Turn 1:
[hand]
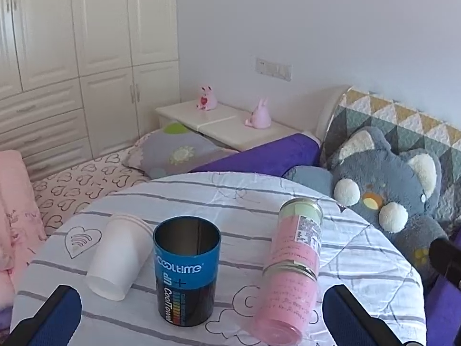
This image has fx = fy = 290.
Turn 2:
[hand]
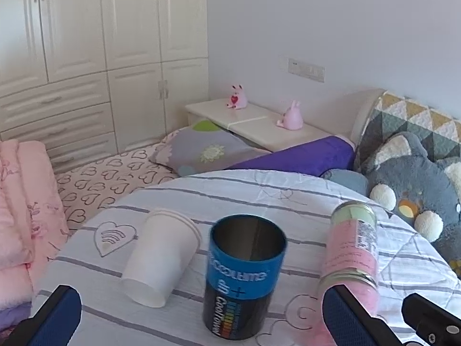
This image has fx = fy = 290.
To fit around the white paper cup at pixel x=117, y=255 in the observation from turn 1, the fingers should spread 0.060m.
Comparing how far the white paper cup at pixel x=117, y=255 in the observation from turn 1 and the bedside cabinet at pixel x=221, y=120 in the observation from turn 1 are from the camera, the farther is the bedside cabinet.
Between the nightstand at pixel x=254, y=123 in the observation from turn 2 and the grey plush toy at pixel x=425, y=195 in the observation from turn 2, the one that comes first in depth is the grey plush toy.
